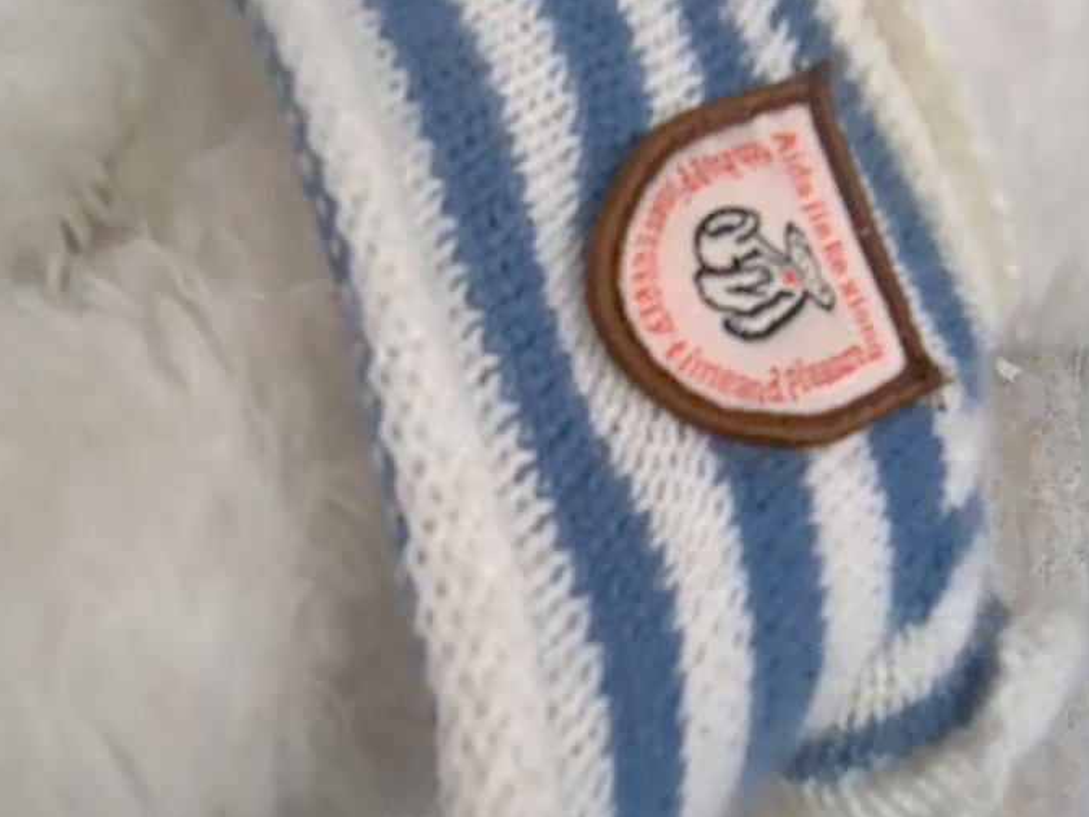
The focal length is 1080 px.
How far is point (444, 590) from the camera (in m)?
0.08
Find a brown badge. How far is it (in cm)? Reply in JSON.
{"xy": [747, 297], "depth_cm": 10.5}
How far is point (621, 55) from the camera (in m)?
0.11
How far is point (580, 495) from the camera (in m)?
0.09
